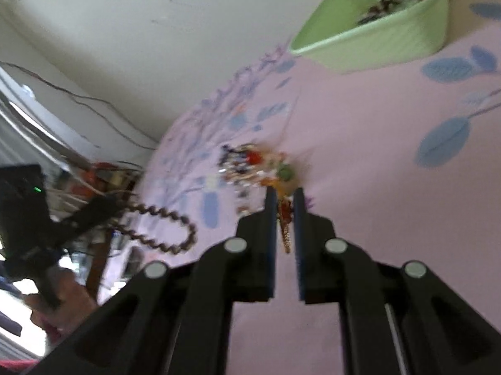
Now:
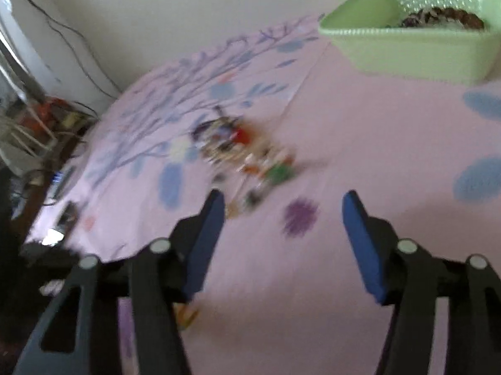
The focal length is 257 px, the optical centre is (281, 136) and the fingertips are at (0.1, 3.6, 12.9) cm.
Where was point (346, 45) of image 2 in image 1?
[321, 55]
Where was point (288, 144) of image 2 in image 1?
[291, 153]
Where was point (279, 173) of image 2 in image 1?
[284, 179]
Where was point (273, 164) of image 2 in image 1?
[279, 173]
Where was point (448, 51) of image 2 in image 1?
[400, 31]
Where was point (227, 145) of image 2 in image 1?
[245, 167]
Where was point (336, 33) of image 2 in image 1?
[308, 49]
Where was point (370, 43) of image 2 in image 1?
[338, 47]
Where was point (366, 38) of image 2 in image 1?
[334, 45]
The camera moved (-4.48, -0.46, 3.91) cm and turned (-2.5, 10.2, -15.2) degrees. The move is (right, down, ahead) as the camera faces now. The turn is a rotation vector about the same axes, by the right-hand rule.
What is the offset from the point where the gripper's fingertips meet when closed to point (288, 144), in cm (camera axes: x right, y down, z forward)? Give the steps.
Match in image 1: (291, 153)
Lens distortion: small
Without the rotation = (291, 153) rotated by (2.5, -10.2, 15.2) degrees = (242, 138)
Disparity in x = 242 - 288 = -46 px
Pixels from centre = 242 - 281 = -39 px
Depth = (focal length * move right - pixels from centre * move ahead) / disparity = (257 * (-4.48) - (-39) * 3.91) / (-46) = (-1151.36 - (-152.49)) / (-46) = -998.87 / (-46) = 21.7 cm
Right of the camera = (x - centre x) * depth / focal length = (288 - 281) * 21.7 / 257 = 0.6 cm
Down from the camera = (y - centre y) * depth / focal length = (144 - 136) * 21.7 / 257 = 0.7 cm
From the fingertips = (right, down, depth) - fingertips = (0.6, 0.7, 21.7) - (0.1, 3.6, 12.9) = (0.5, -2.9, 8.8) cm
Would the fingertips close on that exact spot? no
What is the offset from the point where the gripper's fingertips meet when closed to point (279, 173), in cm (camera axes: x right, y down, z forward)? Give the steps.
Match in image 1: (284, 179)
Lens distortion: small
Without the rotation = (284, 179) rotated by (2.5, -10.2, 15.2) degrees = (228, 161)
Disparity in x = 228 - 279 = -51 px
Pixels from centre = 228 - 281 = -53 px
Depth = (focal length * move right - pixels from centre * move ahead) / disparity = (257 * (-4.48) - (-53) * 3.91) / (-51) = (-1151.36 - (-207.23)) / (-51) = -944.13 / (-51) = 18.5 cm
Right of the camera = (x - centre x) * depth / focal length = (279 - 281) * 18.5 / 257 = -0.1 cm
Down from the camera = (y - centre y) * depth / focal length = (173 - 136) * 18.5 / 257 = 2.7 cm
From the fingertips = (right, down, depth) - fingertips = (-0.1, 2.7, 18.5) - (0.1, 3.6, 12.9) = (-0.2, -0.9, 5.6) cm
Would the fingertips close on that exact spot? no
